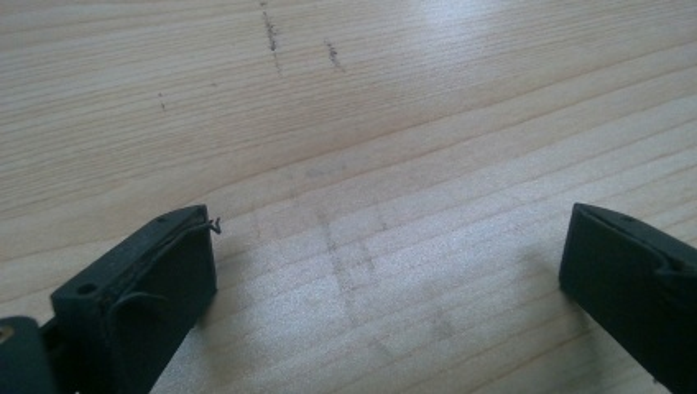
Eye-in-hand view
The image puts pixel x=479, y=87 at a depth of 5.0 in.
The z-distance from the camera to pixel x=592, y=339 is 3.6 in.
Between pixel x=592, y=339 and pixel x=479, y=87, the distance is 3.3 in.
